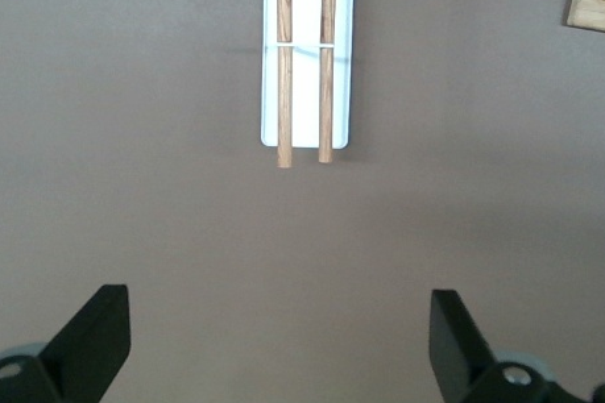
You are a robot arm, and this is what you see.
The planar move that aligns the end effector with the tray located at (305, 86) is 1 mm to the right and 70 mm up.
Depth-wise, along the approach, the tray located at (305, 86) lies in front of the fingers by 405 mm.
